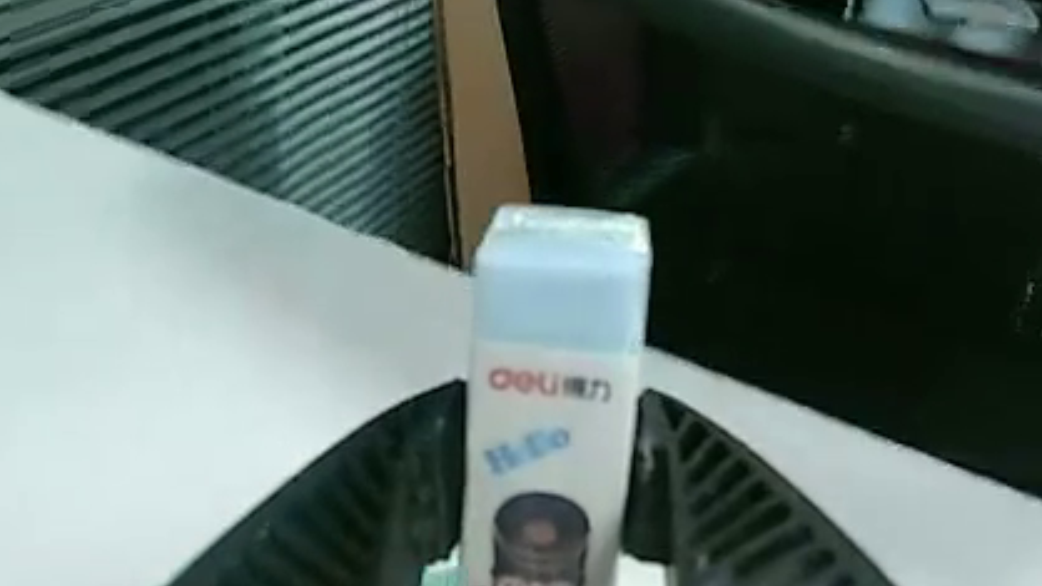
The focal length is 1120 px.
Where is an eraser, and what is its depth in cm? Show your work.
Position in the image: (559, 273)
Endpoints: (467, 490), (623, 504)
Size in the image = sqrt((623 - 467)**2 + (504 - 490)**2) = 157 px
Physical size ~ 1.8 cm
Depth = focal length * physical size / size in the image = 1120 * 1.8 / 157 = 12.8 cm
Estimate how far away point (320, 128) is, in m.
1.172
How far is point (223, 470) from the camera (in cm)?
44.4
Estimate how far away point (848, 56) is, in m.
0.458
